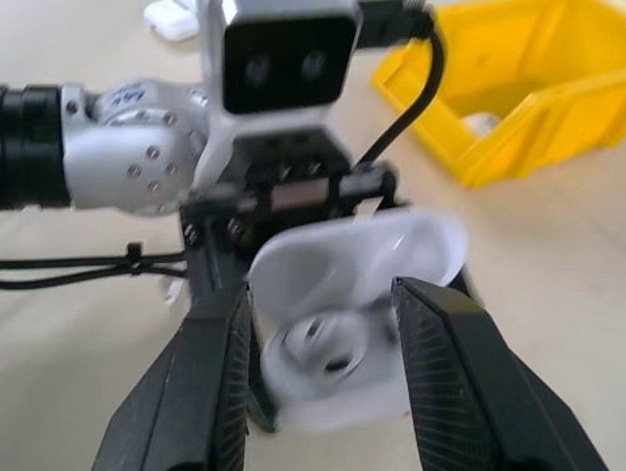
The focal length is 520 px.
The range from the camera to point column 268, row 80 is 16.7 cm.
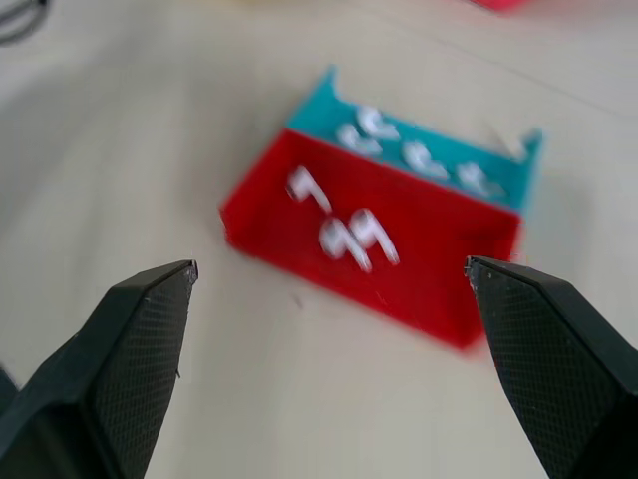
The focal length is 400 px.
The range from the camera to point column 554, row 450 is 6.7 cm.
